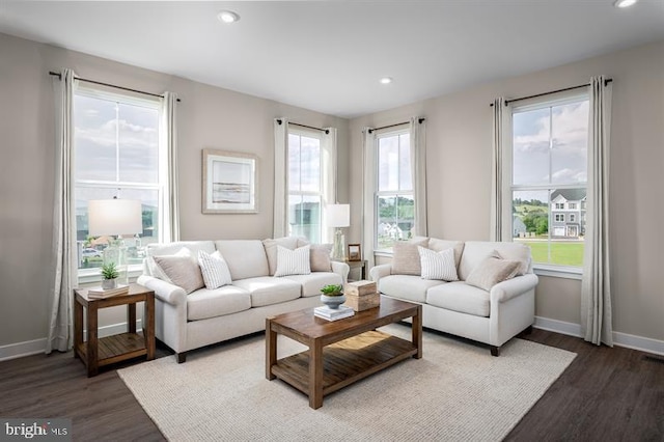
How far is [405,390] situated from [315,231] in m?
3.46

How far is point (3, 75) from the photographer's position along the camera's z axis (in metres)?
3.21

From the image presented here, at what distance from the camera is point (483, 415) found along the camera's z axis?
233 cm

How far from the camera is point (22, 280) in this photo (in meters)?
3.31

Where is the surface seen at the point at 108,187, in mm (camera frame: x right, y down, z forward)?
(-2348, -354, 3848)

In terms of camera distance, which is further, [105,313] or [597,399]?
[105,313]

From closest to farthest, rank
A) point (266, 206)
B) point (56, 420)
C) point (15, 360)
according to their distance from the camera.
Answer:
point (56, 420) < point (15, 360) < point (266, 206)

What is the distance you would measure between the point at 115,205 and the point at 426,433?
2.92 m

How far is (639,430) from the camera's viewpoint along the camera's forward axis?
7.18ft

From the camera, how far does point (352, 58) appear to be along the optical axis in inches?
148

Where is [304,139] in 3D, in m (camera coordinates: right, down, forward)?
(-0.43, -1.26, 5.66)

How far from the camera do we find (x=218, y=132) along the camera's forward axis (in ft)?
15.1

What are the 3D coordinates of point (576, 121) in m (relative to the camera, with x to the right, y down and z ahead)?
(2.65, -1.07, 3.97)

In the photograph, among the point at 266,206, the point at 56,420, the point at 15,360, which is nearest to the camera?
the point at 56,420

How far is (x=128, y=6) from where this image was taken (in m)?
2.79

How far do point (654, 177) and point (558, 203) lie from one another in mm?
864

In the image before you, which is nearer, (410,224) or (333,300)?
(333,300)

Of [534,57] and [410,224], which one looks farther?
[410,224]

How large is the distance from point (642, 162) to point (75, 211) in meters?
5.42

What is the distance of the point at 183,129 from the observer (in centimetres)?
430

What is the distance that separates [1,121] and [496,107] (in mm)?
5010

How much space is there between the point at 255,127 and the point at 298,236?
66.2 inches

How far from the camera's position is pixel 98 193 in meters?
3.79
